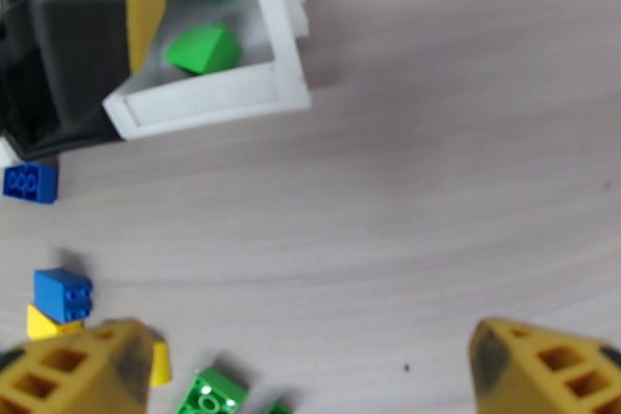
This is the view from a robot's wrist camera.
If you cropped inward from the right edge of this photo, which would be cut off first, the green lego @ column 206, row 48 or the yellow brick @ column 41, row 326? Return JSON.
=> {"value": "the green lego"}
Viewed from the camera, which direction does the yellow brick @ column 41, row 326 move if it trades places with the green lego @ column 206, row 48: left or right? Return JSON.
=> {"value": "right"}
